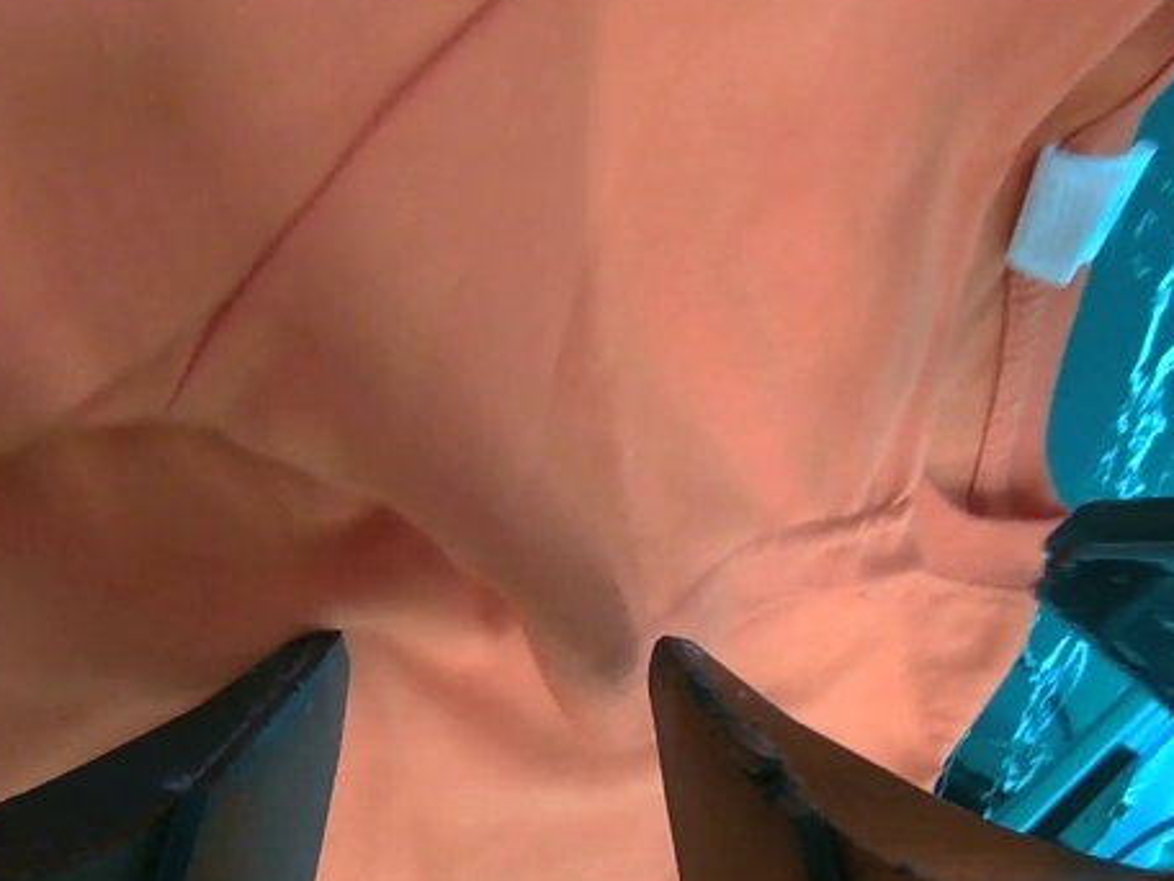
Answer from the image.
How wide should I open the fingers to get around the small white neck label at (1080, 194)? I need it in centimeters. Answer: 2.0 centimeters.
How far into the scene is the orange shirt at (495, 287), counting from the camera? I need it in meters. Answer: 0.134 meters.
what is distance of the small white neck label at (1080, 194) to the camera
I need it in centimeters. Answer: 20.2 centimeters.
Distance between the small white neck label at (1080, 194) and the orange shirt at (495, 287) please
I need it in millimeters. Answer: 141 millimeters.
